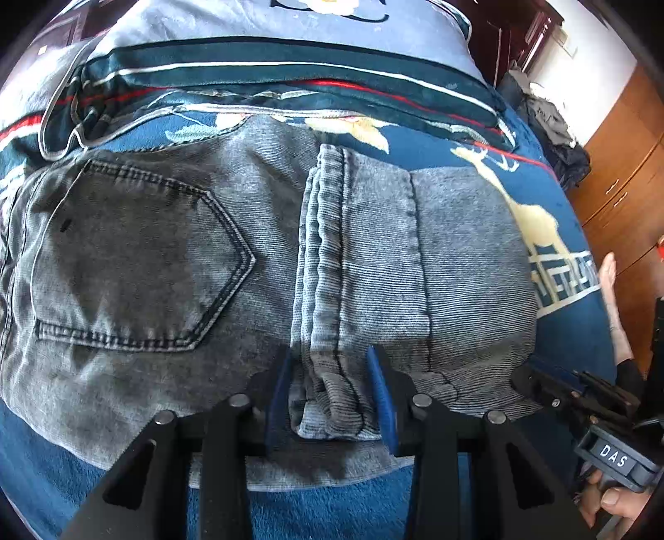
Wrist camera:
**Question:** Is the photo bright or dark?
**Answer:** Fairly bright

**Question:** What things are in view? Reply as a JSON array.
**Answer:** ["folded grey jeans", "blue patterned blanket", "black gripper jaws", "wooden cabinet", "person's hand", "person's foot"]

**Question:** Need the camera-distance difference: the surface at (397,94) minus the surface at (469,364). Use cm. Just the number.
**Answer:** 12.2

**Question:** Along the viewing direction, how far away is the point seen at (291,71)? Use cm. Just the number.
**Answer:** 22.2

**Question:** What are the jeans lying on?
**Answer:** The jeans are lying on a blue patterned blanket.

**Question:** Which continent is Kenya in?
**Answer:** Kenya is in Africa.

